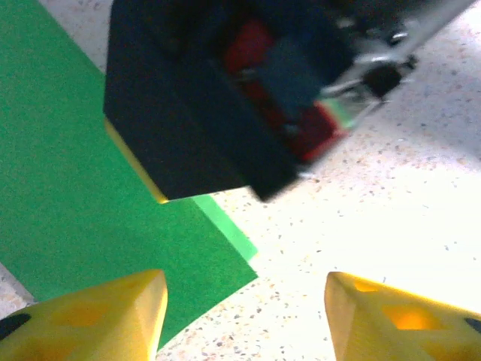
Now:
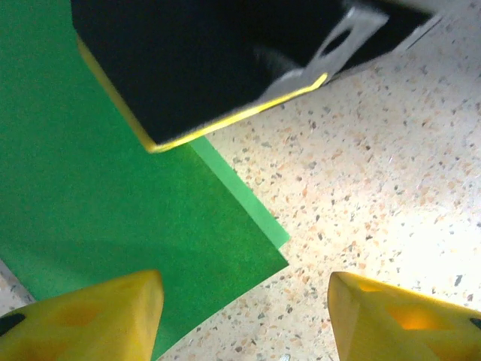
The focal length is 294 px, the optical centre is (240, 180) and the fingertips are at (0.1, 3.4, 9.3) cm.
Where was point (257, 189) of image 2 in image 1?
[232, 215]
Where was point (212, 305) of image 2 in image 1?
[198, 310]
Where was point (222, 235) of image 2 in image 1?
[206, 254]
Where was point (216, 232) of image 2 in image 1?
[203, 253]
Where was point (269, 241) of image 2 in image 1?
[242, 257]
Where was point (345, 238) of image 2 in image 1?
[301, 252]
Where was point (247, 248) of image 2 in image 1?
[226, 264]
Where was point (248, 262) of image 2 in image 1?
[227, 274]
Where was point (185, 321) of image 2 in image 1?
[176, 323]
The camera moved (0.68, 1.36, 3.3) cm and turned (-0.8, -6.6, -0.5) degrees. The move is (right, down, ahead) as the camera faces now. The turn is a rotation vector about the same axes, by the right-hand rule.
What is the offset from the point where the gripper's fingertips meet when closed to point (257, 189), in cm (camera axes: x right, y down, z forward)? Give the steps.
Same point in image 1: (232, 215)
Lens distortion: small
Without the rotation = (232, 215) rotated by (0.8, 6.6, 0.5) degrees = (266, 211)
Shift in y = 211 − 189 = 22 px
Pixels from centre = 211 − 180 = 31 px
Depth = (focal length × move down − pixels from centre × move ahead) ÷ shift = (294 × 1.36 − 31 × 3.3) ÷ 22 = (399.84 − 102.3) ÷ 22 = 297.54 ÷ 22 = 13.5 cm
Right of the camera = (x − centre x) × depth ÷ focal length = (257 − 240) × 13.5 ÷ 294 = 0.8 cm
Down from the camera = (y − centre y) × depth ÷ focal length = (189 − 180) × 13.5 ÷ 294 = 0.4 cm
Offset = (right, down, depth) − fingertips = (0.8, 0.4, 13.5) − (0.1, 3.4, 9.3) = (0.7, -3.0, 4.2) cm
Between the fingers? no
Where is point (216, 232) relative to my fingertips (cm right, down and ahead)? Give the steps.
Same point in image 1: (203, 253)
Lens distortion: small
Without the rotation = (203, 253) rotated by (0.8, 6.6, 0.5) degrees = (237, 248)
Shift in x = 237 − 216 = 21 px
Pixels from centre = 237 − 240 = -3 px
Depth = (focal length × move right − pixels from centre × move ahead) ÷ shift = (294 × 0.68 − (-3) × 3.3) ÷ 21 = (199.92 − (-9.9)) ÷ 21 = 209.82 ÷ 21 = 10.0 cm
Right of the camera = (x − centre x) × depth ÷ focal length = (216 − 240) × 10.0 ÷ 294 = -0.8 cm
Down from the camera = (y − centre y) × depth ÷ focal length = (232 − 180) × 10.0 ÷ 294 = 1.8 cm
Offset = (right, down, depth) − fingertips = (-0.8, 1.8, 10.0) − (0.1, 3.4, 9.3) = (-0.9, -1.6, 0.7) cm
Between the fingers? maybe
